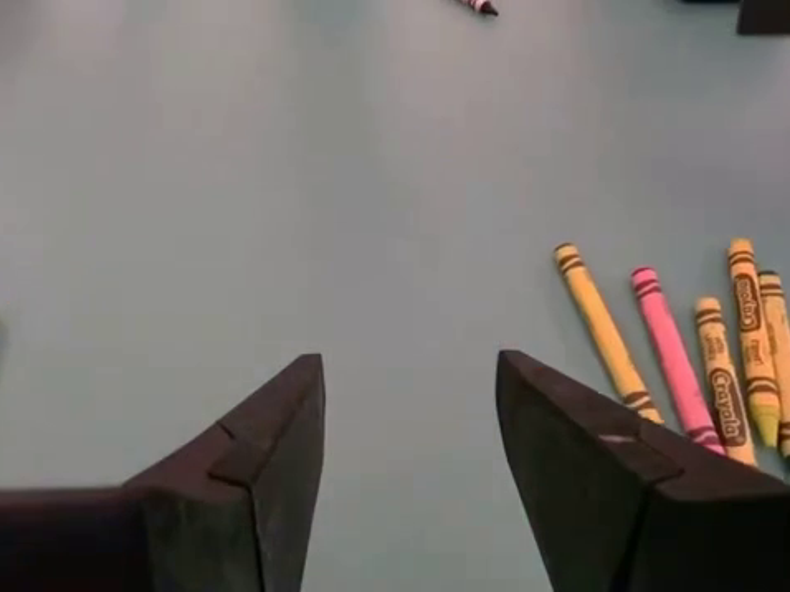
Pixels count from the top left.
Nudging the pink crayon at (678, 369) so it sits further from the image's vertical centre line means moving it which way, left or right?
right
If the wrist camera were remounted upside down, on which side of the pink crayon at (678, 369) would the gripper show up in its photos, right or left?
right
